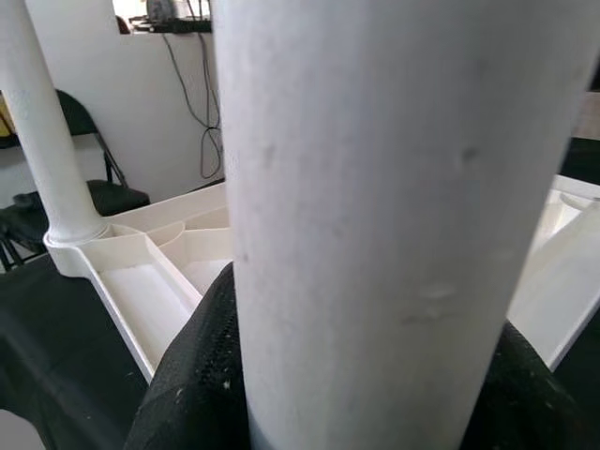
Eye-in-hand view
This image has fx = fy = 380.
- Depth to the white leg located at 375,216, please. Use metres. A rough figure will do.
- 0.05 metres
- Depth to the spot at 445,366, please. Use metres. A rough figure will do.
- 0.06 metres
- Depth to the spot at 560,287, please. Use metres. A rough figure will do.
- 0.29 metres
- Depth to the spot at 505,300, please. Use metres. A rough figure will do.
- 0.06 metres
- Depth to the spot at 193,337, please. Use metres. A rough figure will do.
- 0.07 metres
- Depth to the spot at 405,129, please. Use metres. A rough figure will do.
- 0.05 metres
- Can you tell me which is farther away, the spot at 541,68 or the spot at 547,298?
- the spot at 547,298
